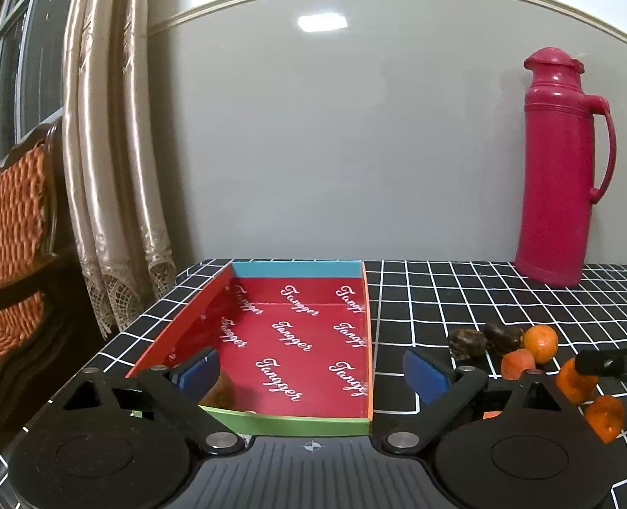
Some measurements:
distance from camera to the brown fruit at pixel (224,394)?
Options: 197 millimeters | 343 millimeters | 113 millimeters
197 millimeters
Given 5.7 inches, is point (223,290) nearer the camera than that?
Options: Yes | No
No
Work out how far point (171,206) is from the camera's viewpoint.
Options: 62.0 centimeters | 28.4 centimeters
62.0 centimeters
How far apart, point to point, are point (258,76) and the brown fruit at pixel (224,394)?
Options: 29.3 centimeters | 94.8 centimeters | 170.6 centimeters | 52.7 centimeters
52.7 centimeters
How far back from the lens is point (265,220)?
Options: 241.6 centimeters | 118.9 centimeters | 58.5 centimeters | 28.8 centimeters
58.5 centimeters
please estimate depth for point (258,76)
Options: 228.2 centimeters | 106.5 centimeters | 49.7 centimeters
49.7 centimeters
